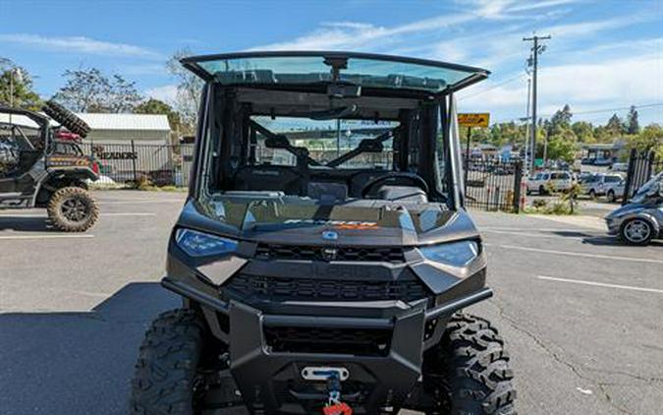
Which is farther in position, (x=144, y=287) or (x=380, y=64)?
(x=144, y=287)

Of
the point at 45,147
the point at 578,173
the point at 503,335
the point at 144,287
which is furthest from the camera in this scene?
the point at 578,173

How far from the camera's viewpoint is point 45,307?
5379 mm

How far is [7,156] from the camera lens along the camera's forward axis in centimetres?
1038

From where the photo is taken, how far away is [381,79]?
3438mm

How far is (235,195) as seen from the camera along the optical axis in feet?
11.1

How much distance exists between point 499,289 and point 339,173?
358cm

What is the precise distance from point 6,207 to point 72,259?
325 centimetres

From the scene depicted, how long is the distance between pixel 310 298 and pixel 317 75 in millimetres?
1647

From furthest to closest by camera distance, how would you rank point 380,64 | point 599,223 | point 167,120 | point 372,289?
point 167,120, point 599,223, point 380,64, point 372,289

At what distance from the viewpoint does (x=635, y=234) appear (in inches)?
438

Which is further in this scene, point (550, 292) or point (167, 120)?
point (167, 120)

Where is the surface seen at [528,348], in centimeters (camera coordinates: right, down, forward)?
(176, 126, 463)

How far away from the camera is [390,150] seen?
446 centimetres

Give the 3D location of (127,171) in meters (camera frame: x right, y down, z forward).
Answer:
(-10.81, -1.90, 27.50)

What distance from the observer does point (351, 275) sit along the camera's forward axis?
7.57ft

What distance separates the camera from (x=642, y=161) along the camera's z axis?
17109 mm

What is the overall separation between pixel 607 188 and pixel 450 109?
33.7 metres

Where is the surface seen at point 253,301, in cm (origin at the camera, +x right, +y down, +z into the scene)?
(-34, 41, 229)

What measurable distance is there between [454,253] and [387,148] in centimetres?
210

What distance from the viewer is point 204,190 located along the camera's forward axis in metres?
3.38

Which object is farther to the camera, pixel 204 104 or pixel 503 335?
pixel 503 335

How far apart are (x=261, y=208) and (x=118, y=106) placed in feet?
164
